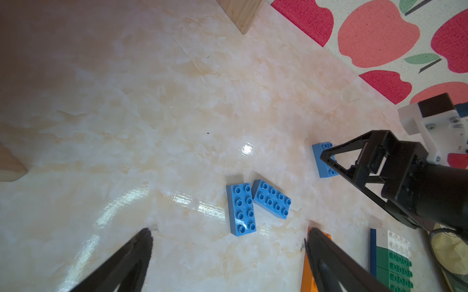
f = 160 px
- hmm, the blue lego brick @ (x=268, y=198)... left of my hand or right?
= right
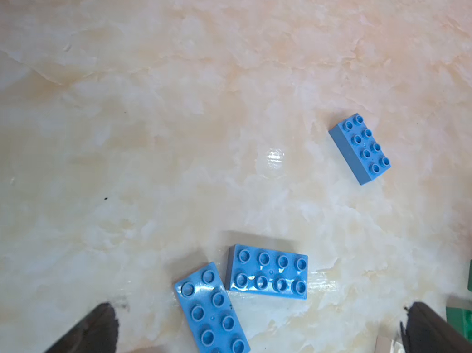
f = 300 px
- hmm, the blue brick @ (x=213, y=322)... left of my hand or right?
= left
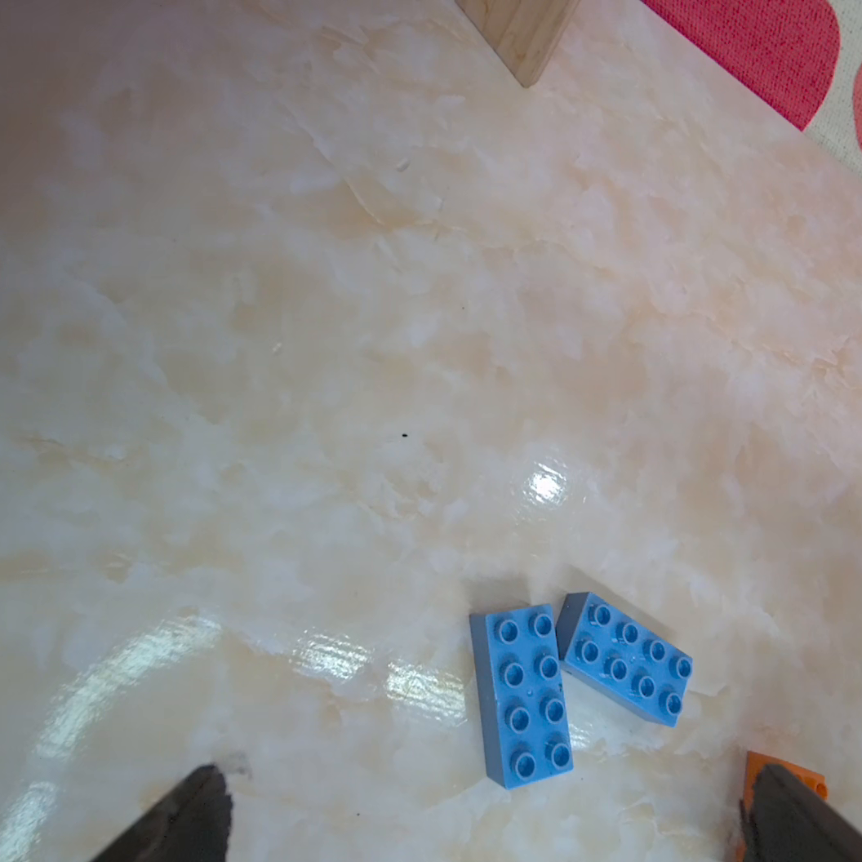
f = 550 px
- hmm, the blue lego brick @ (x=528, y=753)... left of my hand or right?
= right
